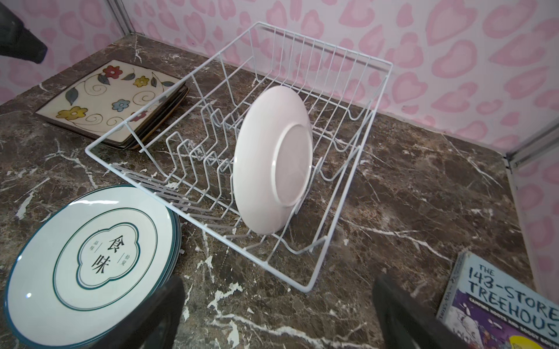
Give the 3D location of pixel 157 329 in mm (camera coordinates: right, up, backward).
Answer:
(-48, -57, -77)

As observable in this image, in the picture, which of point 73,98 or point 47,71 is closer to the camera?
point 73,98

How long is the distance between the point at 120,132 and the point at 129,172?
8.3cm

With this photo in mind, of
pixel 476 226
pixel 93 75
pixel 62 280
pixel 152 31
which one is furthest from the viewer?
pixel 152 31

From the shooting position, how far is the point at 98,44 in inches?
24.96

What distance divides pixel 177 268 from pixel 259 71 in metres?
0.52

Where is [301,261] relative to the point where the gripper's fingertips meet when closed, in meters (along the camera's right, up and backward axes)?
(0.038, -0.078, -0.216)

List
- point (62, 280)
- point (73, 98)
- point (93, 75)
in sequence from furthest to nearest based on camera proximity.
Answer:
1. point (93, 75)
2. point (73, 98)
3. point (62, 280)

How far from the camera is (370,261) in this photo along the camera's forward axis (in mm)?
316

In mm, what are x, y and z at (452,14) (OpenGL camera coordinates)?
(322, 277, -360)

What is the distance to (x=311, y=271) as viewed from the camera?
0.998ft

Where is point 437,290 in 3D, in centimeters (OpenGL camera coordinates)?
(24.4, -16.6, -29.9)

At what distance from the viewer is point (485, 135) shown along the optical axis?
47.8cm

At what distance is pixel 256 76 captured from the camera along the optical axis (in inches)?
21.80

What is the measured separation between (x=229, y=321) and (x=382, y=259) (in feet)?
0.81

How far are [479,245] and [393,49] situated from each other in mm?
398

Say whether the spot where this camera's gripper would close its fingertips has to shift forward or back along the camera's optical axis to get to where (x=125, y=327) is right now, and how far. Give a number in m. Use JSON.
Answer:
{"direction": "back", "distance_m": 0.030}

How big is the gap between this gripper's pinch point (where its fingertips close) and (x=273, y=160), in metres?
0.15

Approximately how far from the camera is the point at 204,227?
0.21 metres

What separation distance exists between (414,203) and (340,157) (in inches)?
6.35

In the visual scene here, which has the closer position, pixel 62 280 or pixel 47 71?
pixel 62 280

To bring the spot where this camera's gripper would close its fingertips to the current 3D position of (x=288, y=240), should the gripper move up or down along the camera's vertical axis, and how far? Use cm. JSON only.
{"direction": "down", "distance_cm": 5.2}

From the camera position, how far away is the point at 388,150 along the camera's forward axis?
1.442 feet

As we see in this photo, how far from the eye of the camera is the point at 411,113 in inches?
20.12

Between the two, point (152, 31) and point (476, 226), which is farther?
point (152, 31)

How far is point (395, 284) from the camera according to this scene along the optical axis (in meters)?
0.08

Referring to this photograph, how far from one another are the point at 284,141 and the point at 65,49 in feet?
2.52
